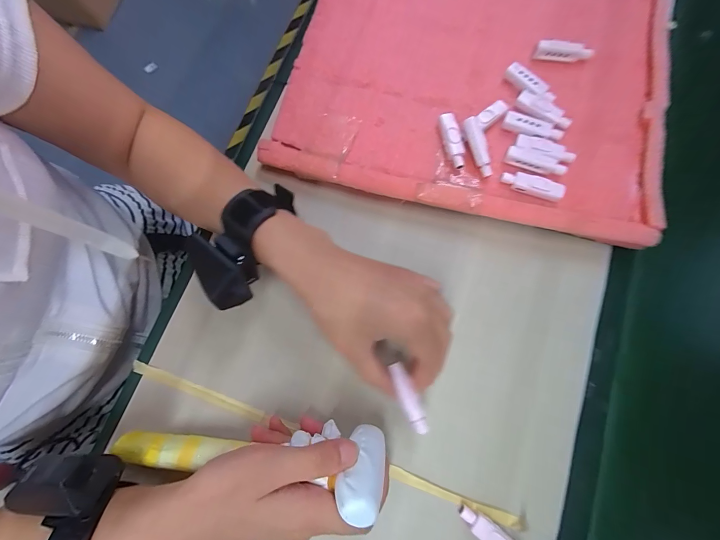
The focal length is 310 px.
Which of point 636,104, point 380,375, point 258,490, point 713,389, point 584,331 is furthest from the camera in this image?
point 713,389

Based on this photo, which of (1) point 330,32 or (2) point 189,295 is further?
(1) point 330,32

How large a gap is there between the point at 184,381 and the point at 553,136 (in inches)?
16.27

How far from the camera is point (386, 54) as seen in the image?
1.131ft

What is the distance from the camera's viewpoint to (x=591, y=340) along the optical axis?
11.20 inches

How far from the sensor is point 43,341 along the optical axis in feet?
0.801

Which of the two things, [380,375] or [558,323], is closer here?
[380,375]

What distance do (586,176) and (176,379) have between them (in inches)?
17.19

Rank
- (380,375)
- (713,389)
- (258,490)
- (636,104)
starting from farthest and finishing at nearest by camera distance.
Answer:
(713,389) → (636,104) → (380,375) → (258,490)

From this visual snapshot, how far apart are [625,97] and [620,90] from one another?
0.033 ft

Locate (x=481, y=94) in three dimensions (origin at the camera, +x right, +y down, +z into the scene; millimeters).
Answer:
(128, -186, 332)

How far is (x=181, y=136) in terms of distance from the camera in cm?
27.0

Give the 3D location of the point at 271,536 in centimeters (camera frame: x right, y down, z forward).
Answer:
(-5.7, 17.1, 20.2)

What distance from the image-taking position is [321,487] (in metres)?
0.213

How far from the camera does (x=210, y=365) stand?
286 mm

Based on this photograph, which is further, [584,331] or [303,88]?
[303,88]

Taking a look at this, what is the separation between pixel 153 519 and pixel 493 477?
0.832ft

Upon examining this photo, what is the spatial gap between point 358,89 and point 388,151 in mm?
79

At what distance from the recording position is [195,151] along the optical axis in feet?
0.890

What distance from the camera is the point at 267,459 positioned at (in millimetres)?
200

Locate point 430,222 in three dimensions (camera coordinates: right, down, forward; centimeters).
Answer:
(6.9, -4.7, 30.8)

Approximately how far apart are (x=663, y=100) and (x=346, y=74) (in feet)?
1.046

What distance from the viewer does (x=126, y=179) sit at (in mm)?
284
